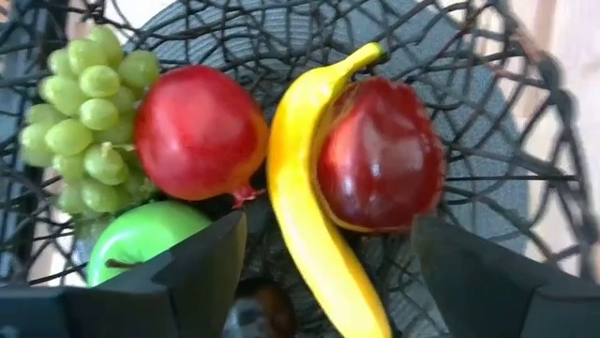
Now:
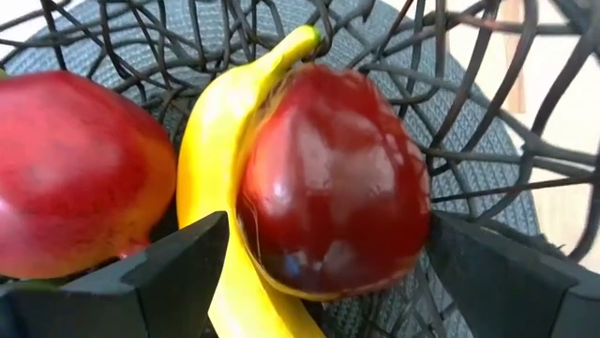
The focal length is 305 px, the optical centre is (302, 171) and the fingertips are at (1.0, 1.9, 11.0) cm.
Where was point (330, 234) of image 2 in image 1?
[376, 194]
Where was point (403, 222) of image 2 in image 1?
[424, 192]
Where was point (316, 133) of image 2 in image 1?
[374, 127]
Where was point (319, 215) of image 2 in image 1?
[371, 182]
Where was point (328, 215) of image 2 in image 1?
[377, 183]
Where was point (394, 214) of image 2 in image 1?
[419, 186]
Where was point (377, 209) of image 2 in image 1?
[408, 182]
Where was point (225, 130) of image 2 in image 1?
[307, 115]
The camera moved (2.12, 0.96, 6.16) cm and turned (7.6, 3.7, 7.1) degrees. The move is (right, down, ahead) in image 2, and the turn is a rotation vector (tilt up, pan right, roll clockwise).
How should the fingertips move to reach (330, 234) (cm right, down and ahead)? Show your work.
Same point in image 1: (376, 194)
Lens distortion: small
With the camera's turn undone = (376, 194) rotated by (-7.6, -3.7, -7.1) degrees = (361, 226)
Disparity in x = 361 − 330 = 31 px
Pixels from centre = 361 − 302 = 59 px
Depth = (focal length × move right − pixels from centre × move ahead) / disparity = (305 × 2.12 − 59 × 6.16) / 31 = (646.6 − 363.44) / 31 = 283.16 / 31 = 9.1 cm
Right of the camera = (x − centre x) × depth / focal length = (330 − 302) × 9.1 / 305 = 0.8 cm
Down from the camera = (y − centre y) × depth / focal length = (234 − 171) × 9.1 / 305 = 1.9 cm
From the fingertips = (right, down, depth) − fingertips = (0.8, 1.9, 9.1) − (1.0, 1.9, 11.0) = (-0.2, 0.0, -1.9) cm
Between the fingers? yes
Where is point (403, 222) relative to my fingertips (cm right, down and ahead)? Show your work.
Same point in image 1: (424, 192)
Lens distortion: small
With the camera's turn undone = (424, 192) rotated by (-7.6, -3.7, -7.1) degrees = (407, 218)
Disparity in x = 407 − 403 = 4 px, too small to triangulate
Depth ≈ 9.7 cm
Right of the camera = (x − centre x) × depth / focal length = (403 − 302) × 9.7 / 305 = 3.2 cm
Down from the camera = (y − centre y) × depth / focal length = (222 − 171) × 9.7 / 305 = 1.6 cm
From the fingertips = (right, down, depth) − fingertips = (3.2, 1.6, 9.7) − (1.0, 1.9, 11.0) = (2.2, -0.3, -1.3) cm
Between the fingers? maybe
